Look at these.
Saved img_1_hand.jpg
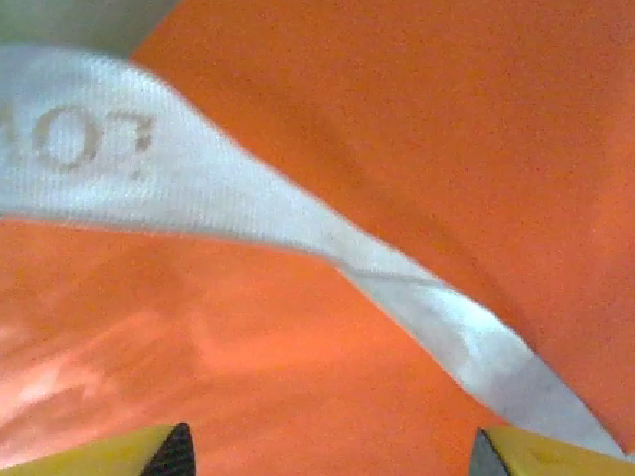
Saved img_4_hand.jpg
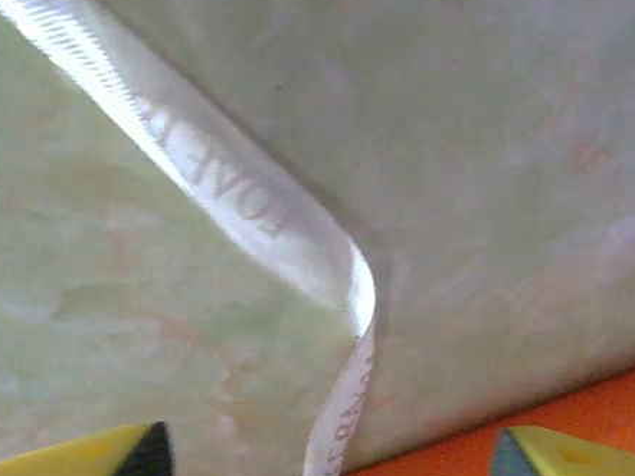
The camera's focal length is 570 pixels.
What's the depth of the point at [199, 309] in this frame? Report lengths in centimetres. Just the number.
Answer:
15.8
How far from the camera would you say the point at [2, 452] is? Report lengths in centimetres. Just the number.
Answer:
18.9
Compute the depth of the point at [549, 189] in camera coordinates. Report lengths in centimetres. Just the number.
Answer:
15.1
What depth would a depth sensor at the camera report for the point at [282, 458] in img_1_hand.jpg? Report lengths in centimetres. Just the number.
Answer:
18.0
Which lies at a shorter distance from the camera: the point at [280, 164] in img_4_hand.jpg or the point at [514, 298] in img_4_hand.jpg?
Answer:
point at [280, 164] in img_4_hand.jpg
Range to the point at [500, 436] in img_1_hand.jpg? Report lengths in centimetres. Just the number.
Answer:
8.3
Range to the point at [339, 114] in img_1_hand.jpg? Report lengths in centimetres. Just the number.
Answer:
11.2
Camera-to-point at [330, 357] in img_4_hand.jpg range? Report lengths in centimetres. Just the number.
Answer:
18.9
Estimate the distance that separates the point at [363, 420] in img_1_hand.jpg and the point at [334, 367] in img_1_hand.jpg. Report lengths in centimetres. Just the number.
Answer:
3.2
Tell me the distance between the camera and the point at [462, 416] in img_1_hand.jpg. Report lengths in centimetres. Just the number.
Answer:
19.9
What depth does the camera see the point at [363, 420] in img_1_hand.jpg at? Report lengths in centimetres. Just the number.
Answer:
18.1
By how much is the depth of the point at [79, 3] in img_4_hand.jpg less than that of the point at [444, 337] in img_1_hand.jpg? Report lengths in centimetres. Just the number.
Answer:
7.1
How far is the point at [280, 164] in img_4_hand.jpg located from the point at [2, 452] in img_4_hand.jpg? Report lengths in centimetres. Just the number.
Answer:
14.6
